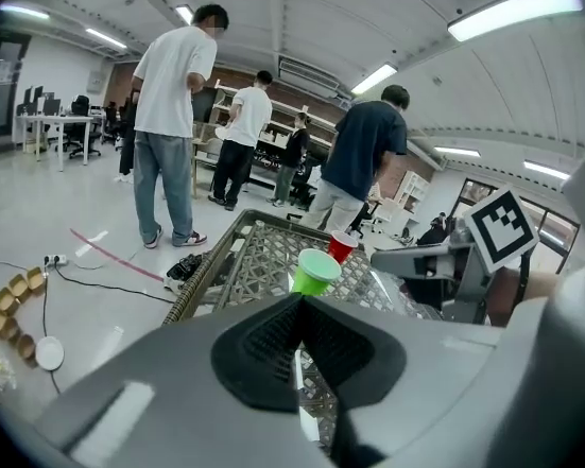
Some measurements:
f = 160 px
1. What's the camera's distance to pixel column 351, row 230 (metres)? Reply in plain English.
I'd estimate 2.78 m.
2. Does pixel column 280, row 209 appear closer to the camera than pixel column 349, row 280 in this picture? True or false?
False.
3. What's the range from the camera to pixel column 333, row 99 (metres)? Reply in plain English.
Around 3.02 m.
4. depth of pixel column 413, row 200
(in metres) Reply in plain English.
Estimated at 4.36 m.
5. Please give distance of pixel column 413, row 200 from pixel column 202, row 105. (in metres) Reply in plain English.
6.26 m
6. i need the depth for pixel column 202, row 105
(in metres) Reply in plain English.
It's about 2.32 m away.
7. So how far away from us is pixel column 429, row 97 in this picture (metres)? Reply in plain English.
Its depth is about 1.64 m.
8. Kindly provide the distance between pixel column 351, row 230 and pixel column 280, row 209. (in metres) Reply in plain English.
~1.32 m
